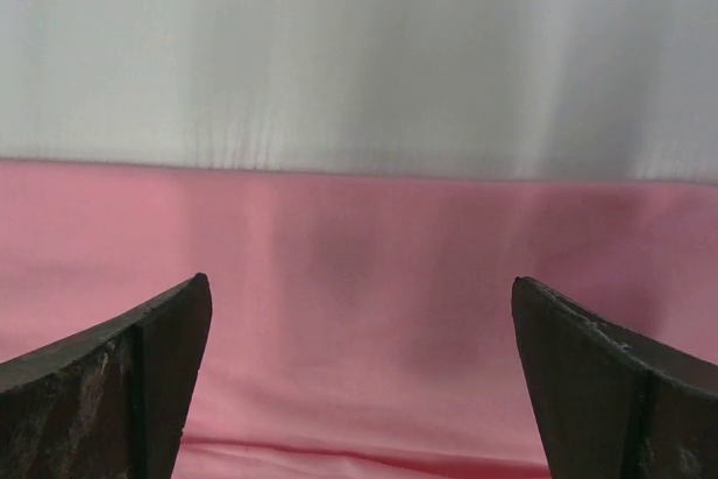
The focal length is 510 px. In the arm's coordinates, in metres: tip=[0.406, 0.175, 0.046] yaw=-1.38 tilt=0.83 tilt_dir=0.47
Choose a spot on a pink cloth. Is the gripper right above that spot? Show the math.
Pink cloth: pixel (361, 396)
Going straight down, the gripper lands at: (383, 273)
Error right in the picture ≈ -0.008 m
Error up in the picture ≈ -0.046 m
Picture right, in the arm's axes = (cos(yaw), sin(yaw)) = (cos(-1.38), sin(-1.38)) = (0.190, -0.982)
Picture up, in the arm's axes = (-sin(yaw), cos(yaw)) = (0.982, 0.190)
Move = error right × picture right + error up × picture up = -0.008 × (0.190, -0.982) + (-0.046) × (0.982, 0.190) = (-0.047, -0.001) m
Target = tip + move = (0.406, 0.175) + (-0.047, -0.001) = (0.359, 0.174) m
Length of the move = √((-0.047)² + (-0.001)²) = 0.047 m
Lined up (within 0.02 m)? 0.047 ≥ 0.02, so no
